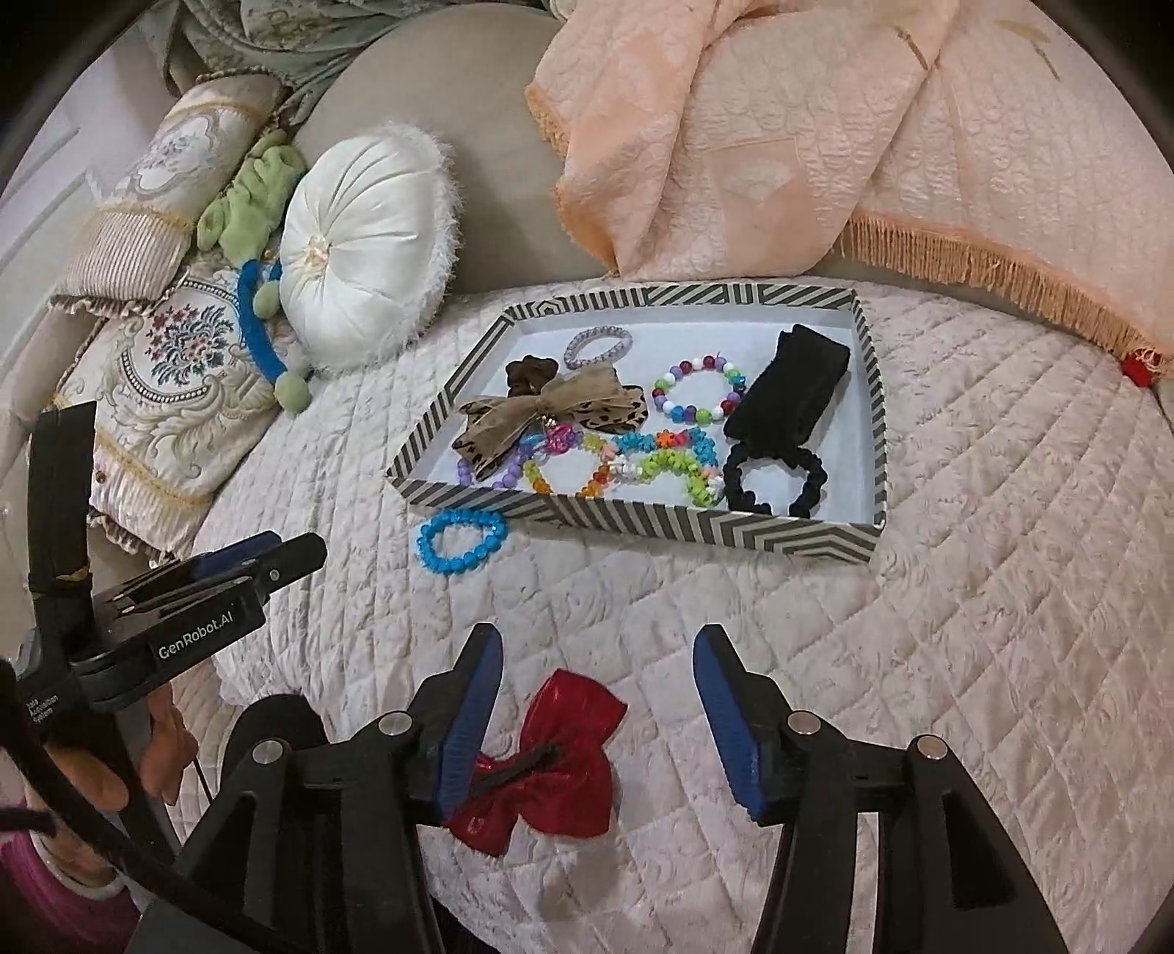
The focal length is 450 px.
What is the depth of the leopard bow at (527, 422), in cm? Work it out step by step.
True span: about 14.3 cm
Opposite edges: (452, 447), (637, 386)
Span in pixels = sqrt((637 - 452)^2 + (447 - 386)^2) = 195 px
Depth = focal length * true span / span in pixels = 450 * 14.3 / 195 = 33.0 cm
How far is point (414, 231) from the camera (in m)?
0.434
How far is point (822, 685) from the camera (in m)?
0.177
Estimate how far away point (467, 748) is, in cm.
8.1
